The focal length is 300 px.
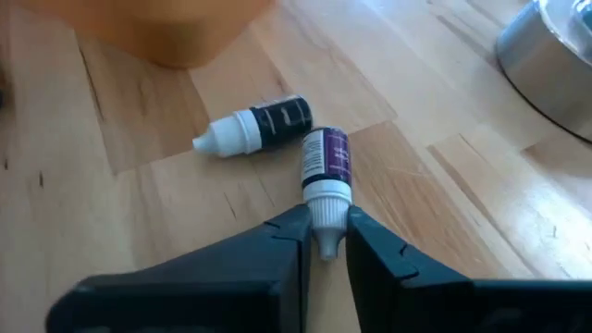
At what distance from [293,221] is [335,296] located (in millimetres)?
34

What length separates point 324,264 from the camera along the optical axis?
10.8 centimetres

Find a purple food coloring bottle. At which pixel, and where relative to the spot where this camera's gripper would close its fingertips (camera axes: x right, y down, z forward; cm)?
(325, 166), offset (-0.2, -1.9, -0.1)

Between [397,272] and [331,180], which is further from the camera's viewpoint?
[331,180]

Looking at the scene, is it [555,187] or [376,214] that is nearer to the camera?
[376,214]

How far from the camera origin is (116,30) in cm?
14.5

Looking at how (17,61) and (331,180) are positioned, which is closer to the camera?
(331,180)

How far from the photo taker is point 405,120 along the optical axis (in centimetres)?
15.5

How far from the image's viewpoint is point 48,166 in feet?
0.373

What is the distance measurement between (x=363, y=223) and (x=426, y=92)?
0.113 m

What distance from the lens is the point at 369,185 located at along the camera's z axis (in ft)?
0.427

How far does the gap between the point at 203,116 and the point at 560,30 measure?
19.5 cm

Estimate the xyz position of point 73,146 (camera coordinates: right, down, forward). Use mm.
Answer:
(-92, -8, 120)

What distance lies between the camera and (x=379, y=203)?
0.126 meters

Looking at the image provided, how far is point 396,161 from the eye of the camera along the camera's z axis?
140 mm

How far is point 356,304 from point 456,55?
17.8 centimetres

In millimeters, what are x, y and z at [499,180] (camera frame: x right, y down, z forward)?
(94, 6, 142)

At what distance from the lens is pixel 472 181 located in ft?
0.458
